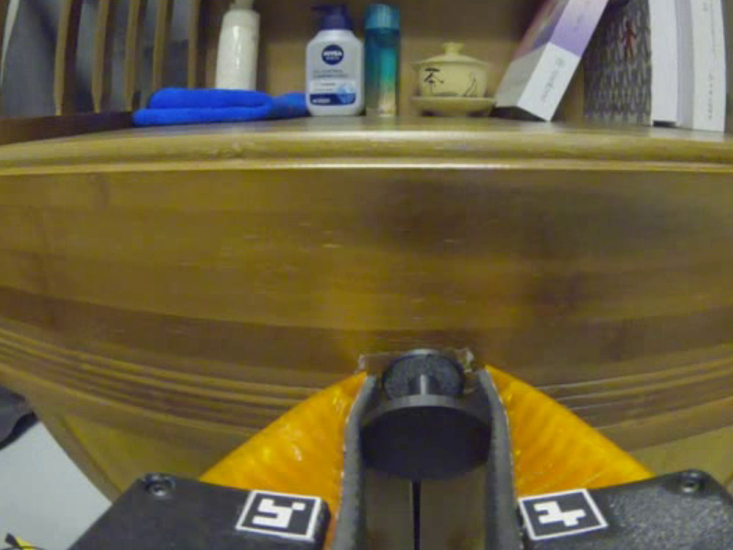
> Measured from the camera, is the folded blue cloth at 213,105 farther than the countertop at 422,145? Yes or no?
Yes.
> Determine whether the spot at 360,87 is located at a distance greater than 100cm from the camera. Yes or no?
No.
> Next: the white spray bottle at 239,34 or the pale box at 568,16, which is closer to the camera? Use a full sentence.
Of the pale box at 568,16 and the white spray bottle at 239,34, the one nearer the lens is the pale box.
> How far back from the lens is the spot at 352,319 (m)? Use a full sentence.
Looking through the camera, the spot at 352,319 is about 0.153m away.
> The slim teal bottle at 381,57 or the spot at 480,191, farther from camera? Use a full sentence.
Of the slim teal bottle at 381,57 and the spot at 480,191, the one farther from the camera is the slim teal bottle at 381,57.
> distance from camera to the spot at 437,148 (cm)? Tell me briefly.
The spot at 437,148 is at a depth of 13.0cm.
